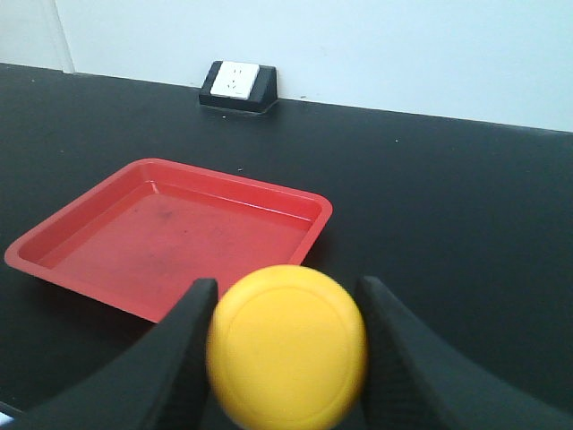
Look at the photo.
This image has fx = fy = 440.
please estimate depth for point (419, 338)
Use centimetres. 8.9 cm
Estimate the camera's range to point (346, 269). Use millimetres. 523 mm
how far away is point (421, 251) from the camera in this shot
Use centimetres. 54.6 cm
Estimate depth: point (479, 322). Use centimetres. 45.4 cm
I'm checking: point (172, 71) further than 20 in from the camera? yes
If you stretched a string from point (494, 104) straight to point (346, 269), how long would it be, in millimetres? 502 mm
